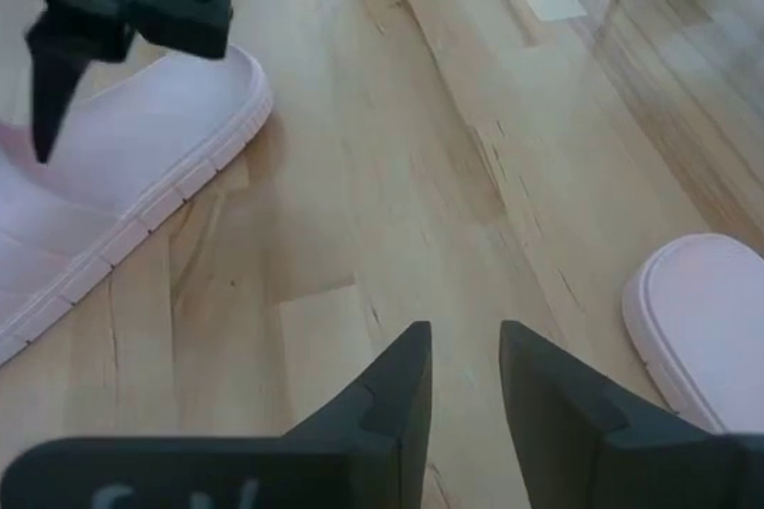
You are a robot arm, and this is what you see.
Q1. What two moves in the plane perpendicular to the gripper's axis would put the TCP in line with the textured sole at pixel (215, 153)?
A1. The in-plane displacement from the gripper axis to the textured sole at pixel (215, 153) amounts to 0.129m left and 0.021m up.

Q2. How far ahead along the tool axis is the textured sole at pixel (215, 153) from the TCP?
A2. The approach-axis offset between the TCP and the textured sole at pixel (215, 153) is 0.161m.

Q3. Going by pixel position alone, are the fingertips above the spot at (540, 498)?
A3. Yes.

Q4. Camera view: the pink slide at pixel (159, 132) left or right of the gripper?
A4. To line up with the pink slide at pixel (159, 132), the gripper must shift left.

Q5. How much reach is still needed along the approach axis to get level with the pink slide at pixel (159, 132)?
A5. The forward distance from the fingertips along the gripper's pointing direction to the pink slide at pixel (159, 132) is 0.160m.

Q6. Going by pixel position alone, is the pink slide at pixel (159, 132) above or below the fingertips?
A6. In the picture, the pink slide at pixel (159, 132) is above the fingertips.

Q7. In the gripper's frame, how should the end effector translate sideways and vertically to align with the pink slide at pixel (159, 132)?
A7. Aligning the claw with the pink slide at pixel (159, 132) in the end effector's frame takes 0.157m left and 0.032m up.

